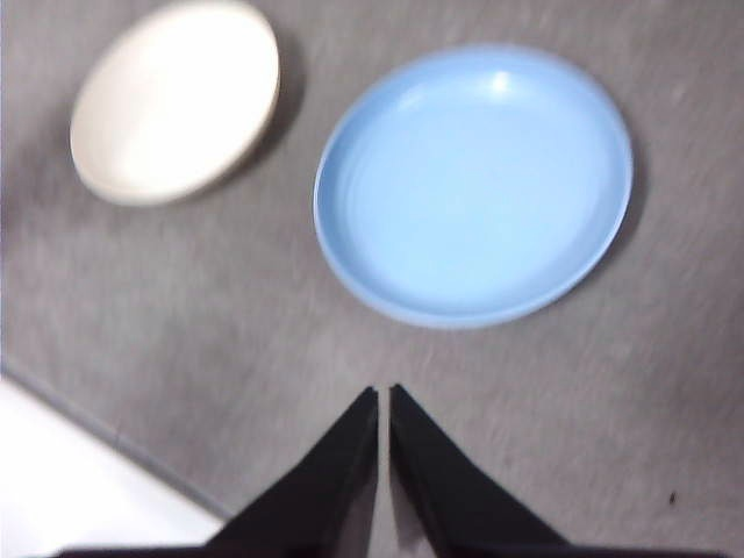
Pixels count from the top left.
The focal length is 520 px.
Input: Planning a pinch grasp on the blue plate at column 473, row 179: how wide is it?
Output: 20 cm.
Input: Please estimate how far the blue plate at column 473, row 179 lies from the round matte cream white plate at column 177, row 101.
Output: 27 cm.
